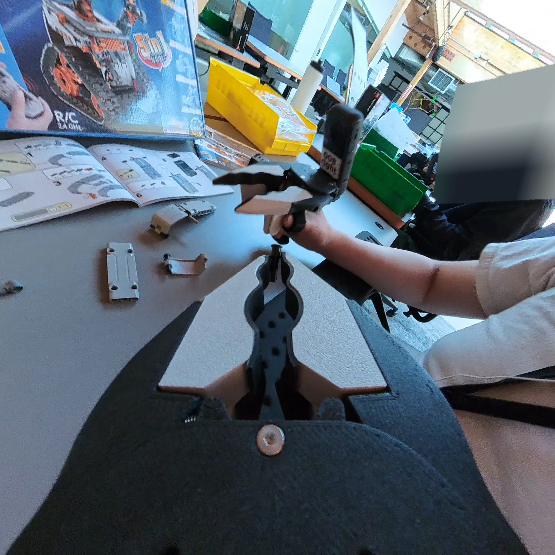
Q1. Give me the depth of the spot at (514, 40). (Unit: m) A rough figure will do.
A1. 4.52 m

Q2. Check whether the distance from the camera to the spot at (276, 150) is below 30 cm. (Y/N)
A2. N

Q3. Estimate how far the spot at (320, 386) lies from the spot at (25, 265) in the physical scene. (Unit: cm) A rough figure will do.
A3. 27 cm

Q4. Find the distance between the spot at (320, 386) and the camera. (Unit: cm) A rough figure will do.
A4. 7 cm

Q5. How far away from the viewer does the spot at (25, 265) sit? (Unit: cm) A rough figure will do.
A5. 20 cm

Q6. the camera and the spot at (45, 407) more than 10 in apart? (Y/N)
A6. N

